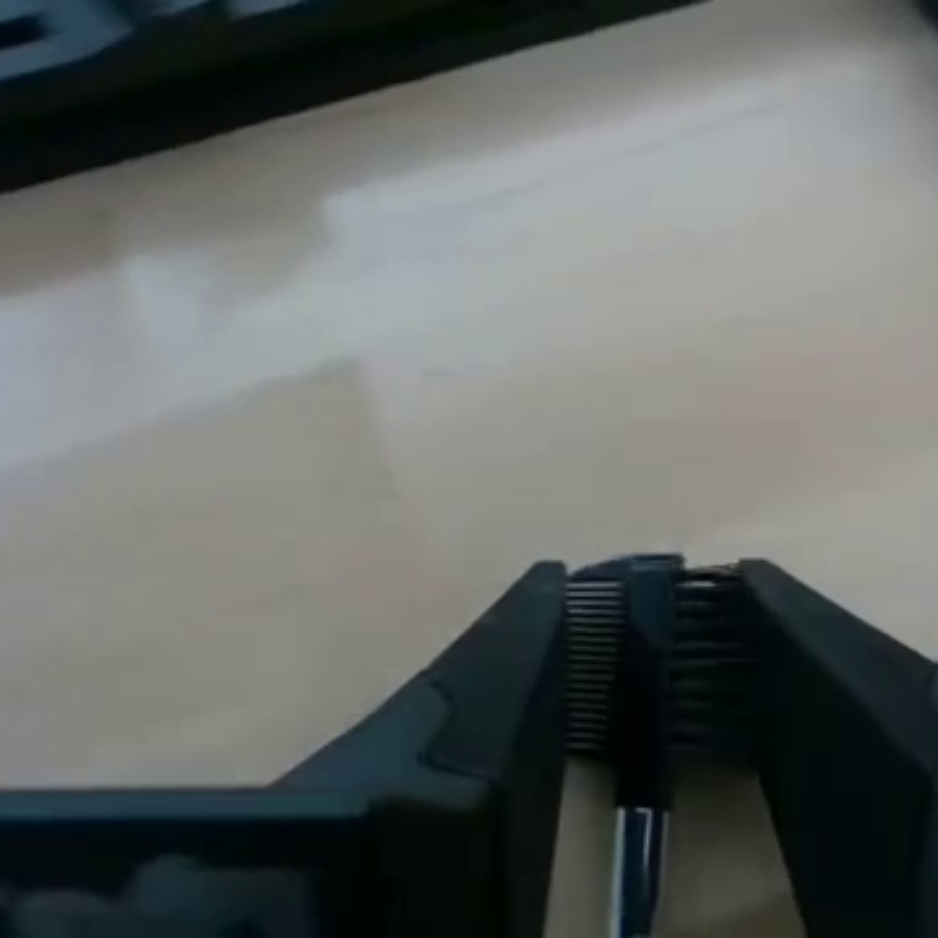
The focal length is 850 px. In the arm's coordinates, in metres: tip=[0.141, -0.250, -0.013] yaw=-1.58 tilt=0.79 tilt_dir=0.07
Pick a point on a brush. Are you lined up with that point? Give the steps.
Brush: pixel (631, 780)
Spot straight below the gripper: (666, 604)
Error right in the picture ~ -0.005 m
Error up in the picture ~ -0.022 m
Picture right, in the arm's axes = (cos(yaw), sin(yaw)) = (cos(-1.58), sin(-1.58)) = (-0.009, -1.000)
Picture up, in the arm's axes = (-sin(yaw), cos(yaw)) = (1.000, -0.009)
Move = error right * picture right + error up * picture up = -0.005 * (-0.009, -1.000) + (-0.022) * (1.000, -0.009) = (-0.022, 0.005) m
New position = tip + move = (0.141, -0.250) + (-0.022, 0.005) = (0.119, -0.245) m
Length of the move = sqrt((-0.022)**2 + 0.005**2) = 0.023 m
Lined up (within 0.02 m)? 0.023 >= 0.02, so no
